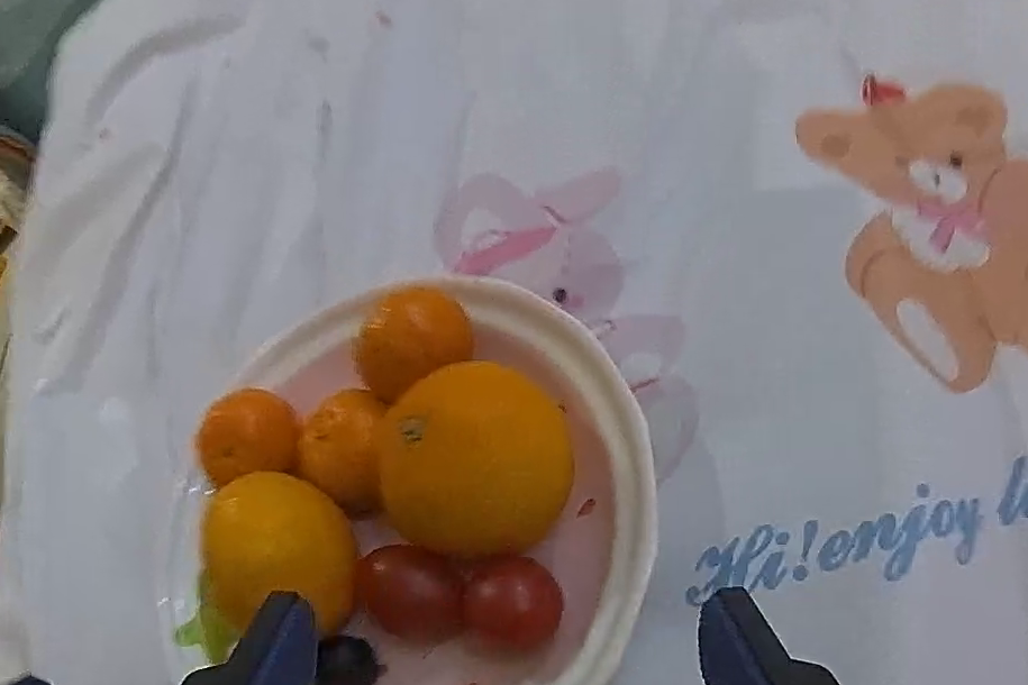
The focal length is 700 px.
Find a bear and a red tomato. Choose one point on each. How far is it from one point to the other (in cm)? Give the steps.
Bear: at (969, 262), depth ≈ 19.3 cm
Red tomato: at (512, 606), depth ≈ 19.8 cm
Offset in the image plane ≈ 18.9 cm
Depth offset = 19.8 - 19.3 = 0.5 cm
Total distance = √(offset in the image plane² + depth offset²) = √(18.9² + 0.5²) = 18.9 cm
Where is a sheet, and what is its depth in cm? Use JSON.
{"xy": [993, 155], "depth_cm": 20.0}
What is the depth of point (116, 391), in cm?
32.4
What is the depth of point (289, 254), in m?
0.321
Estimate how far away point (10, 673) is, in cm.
26.1
